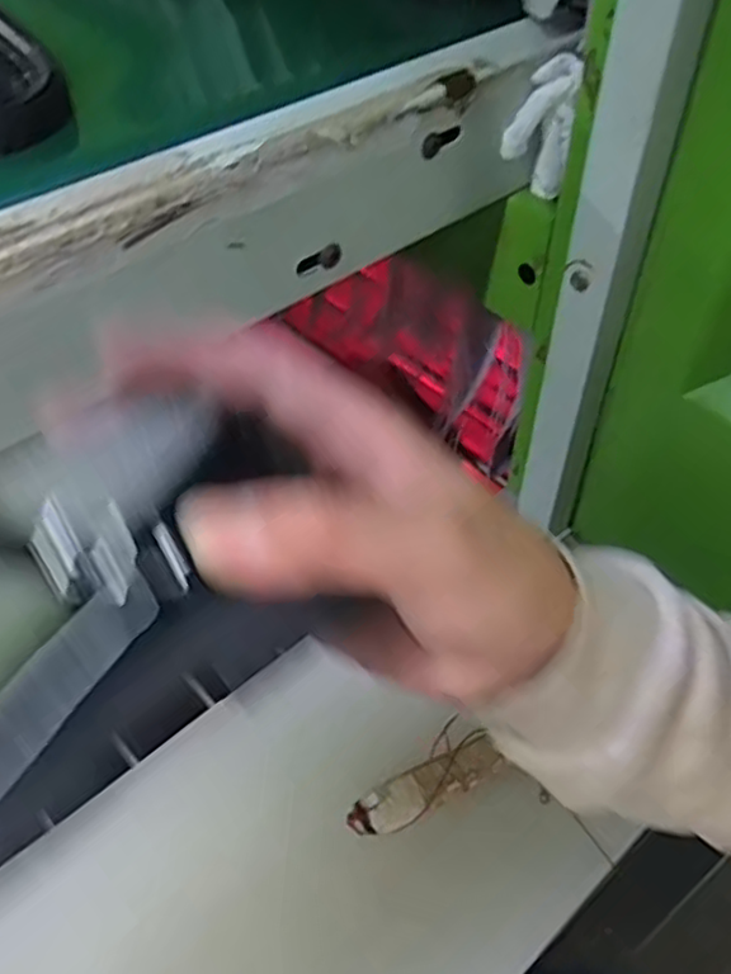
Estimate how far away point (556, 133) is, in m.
0.46
